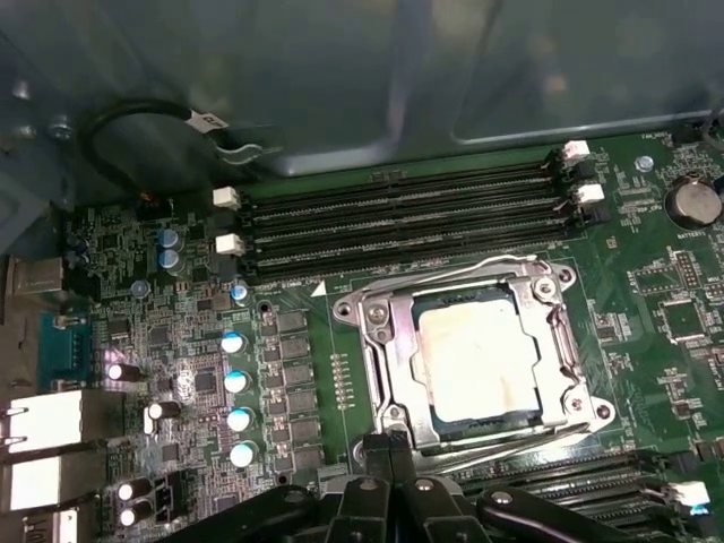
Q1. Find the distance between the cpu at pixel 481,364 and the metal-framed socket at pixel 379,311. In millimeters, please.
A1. Estimated: 44mm.

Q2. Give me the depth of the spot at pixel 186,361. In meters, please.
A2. It's 0.177m away.

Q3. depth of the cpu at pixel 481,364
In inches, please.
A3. 6.7in.

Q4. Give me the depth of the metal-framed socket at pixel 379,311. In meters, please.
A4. Roughly 0.178m from the viewpoint.

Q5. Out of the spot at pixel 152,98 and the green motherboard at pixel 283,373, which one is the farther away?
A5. The green motherboard at pixel 283,373 is more distant.

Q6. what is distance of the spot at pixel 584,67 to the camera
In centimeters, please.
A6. Looks like 16.1cm.

